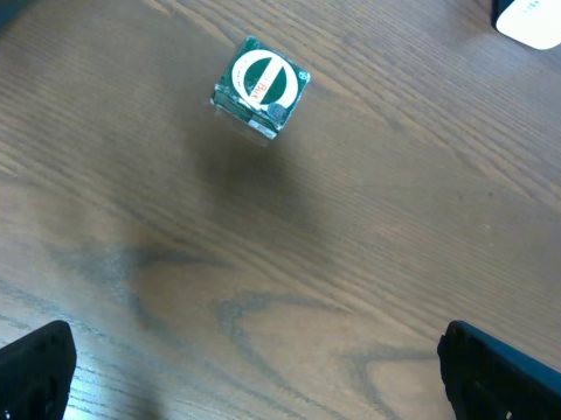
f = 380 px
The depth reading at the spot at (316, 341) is 0.293m.
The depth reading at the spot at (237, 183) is 0.300m.
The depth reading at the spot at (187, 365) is 0.257m.
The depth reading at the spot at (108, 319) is 0.246m.
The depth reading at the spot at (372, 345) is 0.308m.
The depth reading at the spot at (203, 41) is 0.320m.
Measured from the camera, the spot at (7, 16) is 0.264m away.
